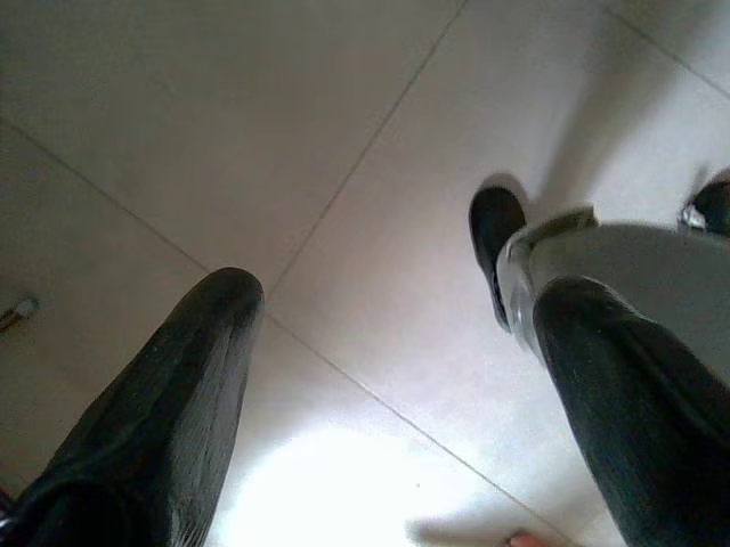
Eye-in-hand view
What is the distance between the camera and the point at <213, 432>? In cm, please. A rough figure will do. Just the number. 7
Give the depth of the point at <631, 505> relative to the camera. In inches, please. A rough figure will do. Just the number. 3
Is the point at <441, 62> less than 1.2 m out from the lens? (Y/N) Y.
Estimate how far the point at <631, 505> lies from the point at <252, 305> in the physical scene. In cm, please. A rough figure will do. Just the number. 7
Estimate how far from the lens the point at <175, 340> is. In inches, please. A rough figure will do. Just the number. 3
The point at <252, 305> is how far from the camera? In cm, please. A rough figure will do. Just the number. 9
